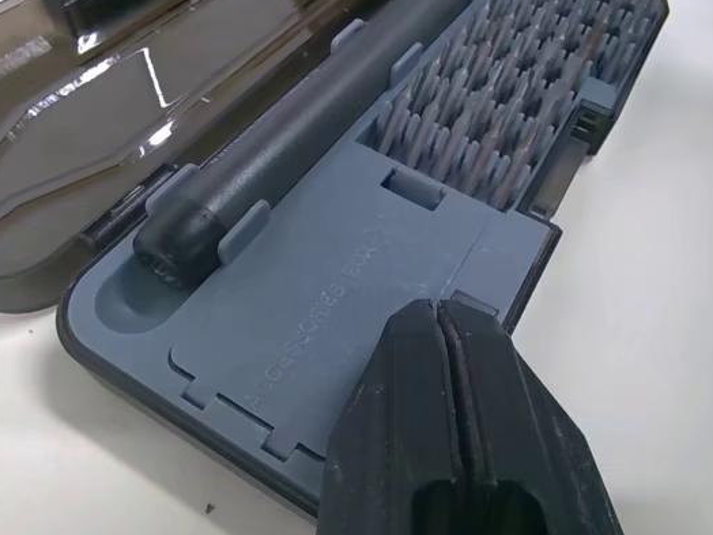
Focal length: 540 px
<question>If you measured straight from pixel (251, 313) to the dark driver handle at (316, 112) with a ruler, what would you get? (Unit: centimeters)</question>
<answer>Close to 5.4 cm.</answer>
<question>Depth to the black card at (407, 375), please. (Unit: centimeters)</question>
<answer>I can't answer that: there isn't a black card in the photo.</answer>
